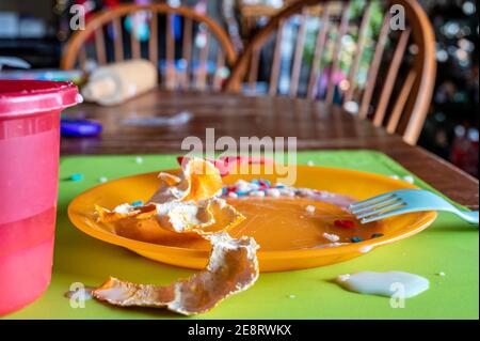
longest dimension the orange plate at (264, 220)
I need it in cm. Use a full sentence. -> End to end, the orange plate at (264, 220) spans about 25.2 centimetres.
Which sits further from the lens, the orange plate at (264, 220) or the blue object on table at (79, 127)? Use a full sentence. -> Between the orange plate at (264, 220) and the blue object on table at (79, 127), the one that lies farther from the camera is the blue object on table.
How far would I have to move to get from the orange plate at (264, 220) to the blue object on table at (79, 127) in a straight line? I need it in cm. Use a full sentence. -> Measured point to point, the orange plate at (264, 220) and the blue object on table at (79, 127) are 36.7 centimetres apart.
